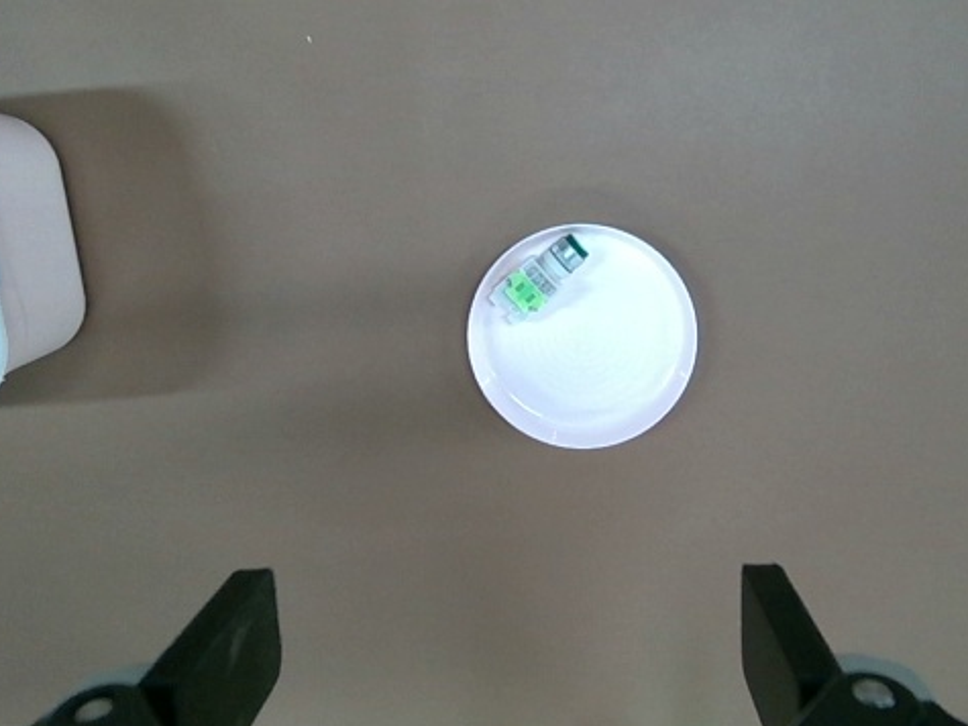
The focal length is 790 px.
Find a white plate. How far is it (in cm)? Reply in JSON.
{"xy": [585, 374], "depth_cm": 65.5}
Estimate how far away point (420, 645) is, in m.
0.705
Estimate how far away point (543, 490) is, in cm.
67.6
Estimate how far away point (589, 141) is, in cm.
62.6
